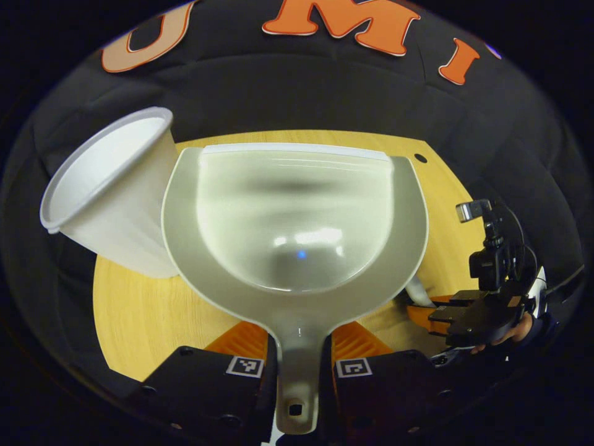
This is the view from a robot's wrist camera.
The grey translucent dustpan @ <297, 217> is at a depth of 17.0 centimetres.
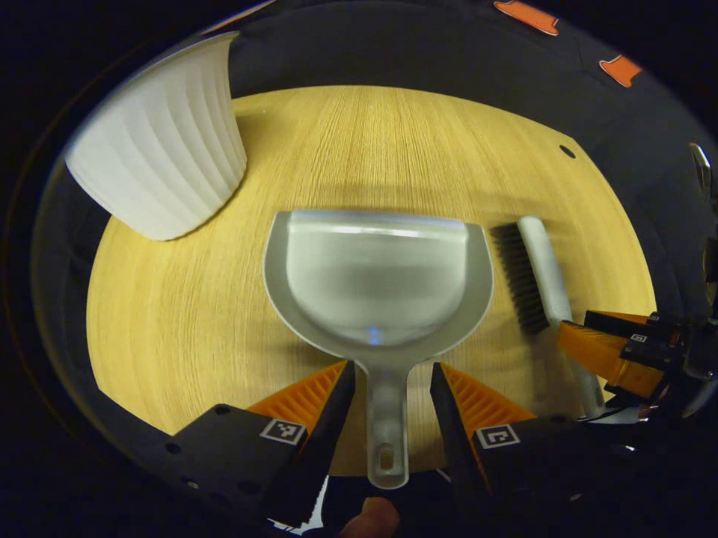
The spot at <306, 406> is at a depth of 9.9 centimetres.
